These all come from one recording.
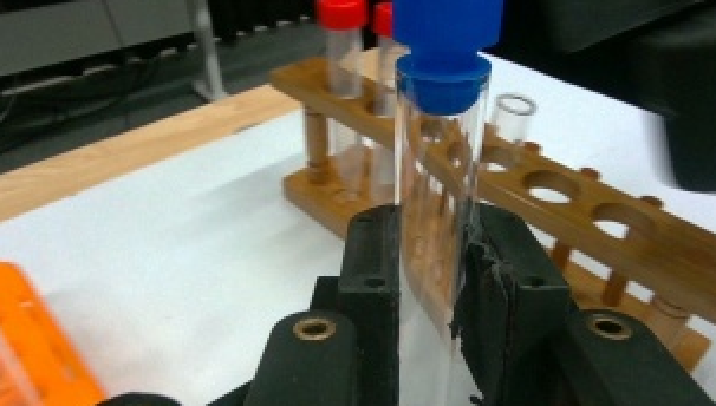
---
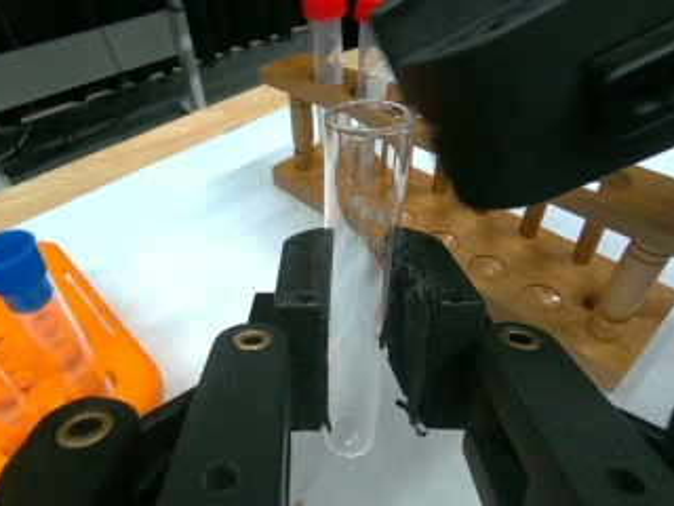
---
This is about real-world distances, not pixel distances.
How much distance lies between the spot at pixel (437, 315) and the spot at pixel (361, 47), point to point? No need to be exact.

around 19 cm

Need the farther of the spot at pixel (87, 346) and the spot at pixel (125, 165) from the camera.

the spot at pixel (125, 165)

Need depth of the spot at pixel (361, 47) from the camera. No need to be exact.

around 23 cm

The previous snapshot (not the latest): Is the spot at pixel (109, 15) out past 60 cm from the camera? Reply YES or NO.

YES

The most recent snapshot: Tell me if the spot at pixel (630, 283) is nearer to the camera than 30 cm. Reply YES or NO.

YES

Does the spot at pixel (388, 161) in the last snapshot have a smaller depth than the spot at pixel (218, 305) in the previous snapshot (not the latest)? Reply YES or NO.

YES

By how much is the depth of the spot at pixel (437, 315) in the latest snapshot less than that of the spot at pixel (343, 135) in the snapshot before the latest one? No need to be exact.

22 cm

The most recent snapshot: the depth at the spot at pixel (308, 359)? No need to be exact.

around 8 cm

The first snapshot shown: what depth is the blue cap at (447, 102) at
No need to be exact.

around 7 cm

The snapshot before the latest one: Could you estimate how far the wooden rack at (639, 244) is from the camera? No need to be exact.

around 17 cm

